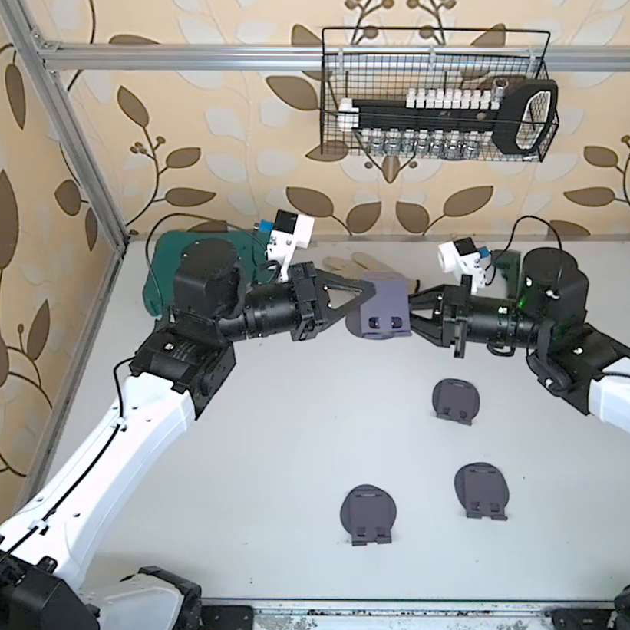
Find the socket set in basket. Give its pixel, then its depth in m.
(516, 116), 0.851 m
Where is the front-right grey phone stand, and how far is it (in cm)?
(480, 488), 88.0 cm
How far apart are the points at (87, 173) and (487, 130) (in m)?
0.764
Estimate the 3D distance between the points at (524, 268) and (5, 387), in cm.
80.1
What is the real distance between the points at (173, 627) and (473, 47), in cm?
92.6
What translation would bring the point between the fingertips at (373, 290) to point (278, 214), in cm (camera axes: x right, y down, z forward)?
-11.1, -8.9, -0.8
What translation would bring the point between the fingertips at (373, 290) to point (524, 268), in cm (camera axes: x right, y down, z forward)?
16.1, -2.3, -6.1
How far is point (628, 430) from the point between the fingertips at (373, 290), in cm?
30.6
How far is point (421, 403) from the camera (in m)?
0.972
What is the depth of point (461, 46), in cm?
92.4
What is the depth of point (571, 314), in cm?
60.8
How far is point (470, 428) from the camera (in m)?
0.938
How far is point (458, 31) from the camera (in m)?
0.909
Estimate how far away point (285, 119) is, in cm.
102.7
